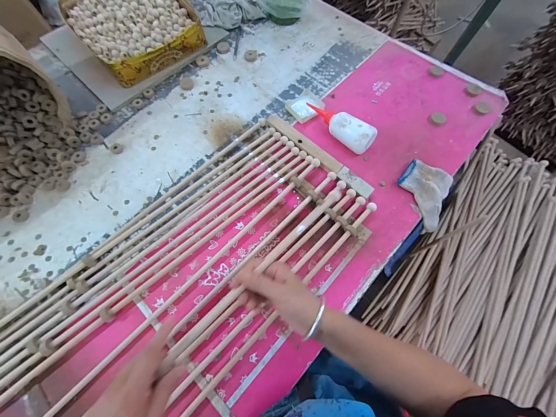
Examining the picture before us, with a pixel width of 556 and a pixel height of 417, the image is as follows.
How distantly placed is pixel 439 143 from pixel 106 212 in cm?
75.1

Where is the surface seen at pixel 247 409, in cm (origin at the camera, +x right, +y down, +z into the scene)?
(-4.7, 31.3, 36.5)

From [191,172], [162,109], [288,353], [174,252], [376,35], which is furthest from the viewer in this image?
[376,35]

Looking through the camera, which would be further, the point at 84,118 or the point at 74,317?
the point at 84,118

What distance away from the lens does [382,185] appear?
1.656 feet

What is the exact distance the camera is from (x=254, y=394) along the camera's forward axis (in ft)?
1.223

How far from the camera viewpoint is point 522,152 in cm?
113.3

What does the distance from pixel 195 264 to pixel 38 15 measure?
2058mm

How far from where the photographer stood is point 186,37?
1.958 feet

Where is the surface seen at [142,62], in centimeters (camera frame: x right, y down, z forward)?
(-33.1, -35.5, 57.1)

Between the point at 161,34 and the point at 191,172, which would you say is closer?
the point at 191,172

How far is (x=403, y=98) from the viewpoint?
0.597 m

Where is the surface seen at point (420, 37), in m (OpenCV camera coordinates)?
(0.836, -1.001, 1.377)

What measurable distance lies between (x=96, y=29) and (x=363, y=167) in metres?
0.782

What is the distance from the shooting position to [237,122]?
1.893 feet

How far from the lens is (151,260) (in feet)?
1.476

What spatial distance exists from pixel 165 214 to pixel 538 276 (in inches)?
35.83

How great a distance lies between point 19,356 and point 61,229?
0.725 feet

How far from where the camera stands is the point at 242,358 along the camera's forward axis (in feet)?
1.280

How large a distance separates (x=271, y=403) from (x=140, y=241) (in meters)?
0.369

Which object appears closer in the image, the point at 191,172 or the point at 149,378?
the point at 149,378

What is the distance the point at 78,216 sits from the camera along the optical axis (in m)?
0.487

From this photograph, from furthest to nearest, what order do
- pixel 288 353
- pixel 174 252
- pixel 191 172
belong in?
pixel 191 172, pixel 174 252, pixel 288 353
